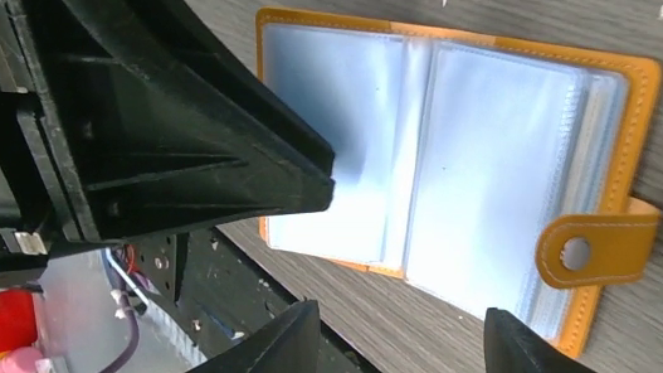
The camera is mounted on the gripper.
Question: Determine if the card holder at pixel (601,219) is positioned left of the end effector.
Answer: No.

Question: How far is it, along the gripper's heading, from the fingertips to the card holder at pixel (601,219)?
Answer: 2.1 centimeters.

